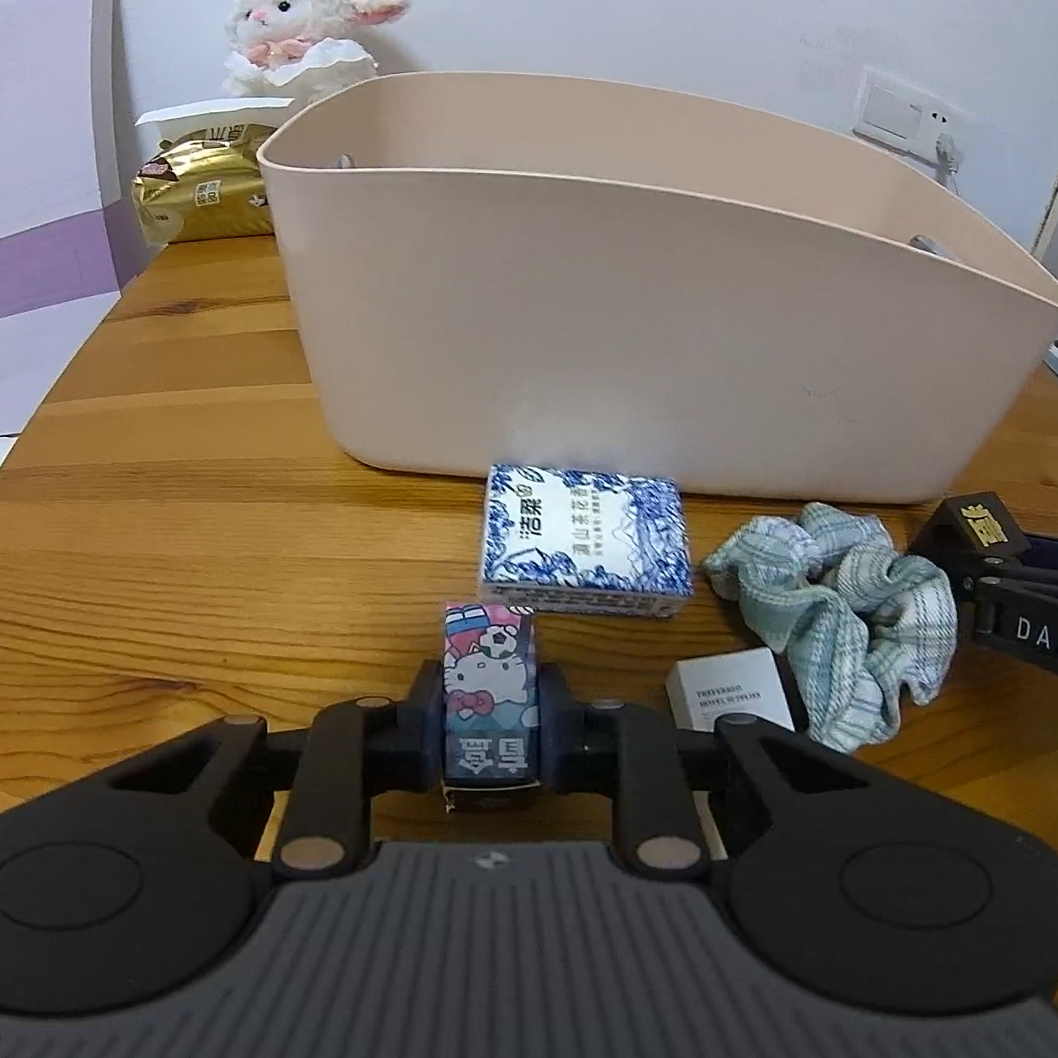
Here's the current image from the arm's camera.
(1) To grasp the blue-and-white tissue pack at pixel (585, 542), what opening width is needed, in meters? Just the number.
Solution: 0.063
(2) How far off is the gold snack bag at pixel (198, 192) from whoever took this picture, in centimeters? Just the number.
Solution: 34.3
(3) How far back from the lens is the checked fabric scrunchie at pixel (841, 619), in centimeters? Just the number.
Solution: 14.5
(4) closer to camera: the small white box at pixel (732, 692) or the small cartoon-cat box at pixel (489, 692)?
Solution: small cartoon-cat box
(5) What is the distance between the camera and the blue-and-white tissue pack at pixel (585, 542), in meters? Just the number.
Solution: 0.178
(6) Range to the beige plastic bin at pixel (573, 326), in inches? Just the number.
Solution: 6.2
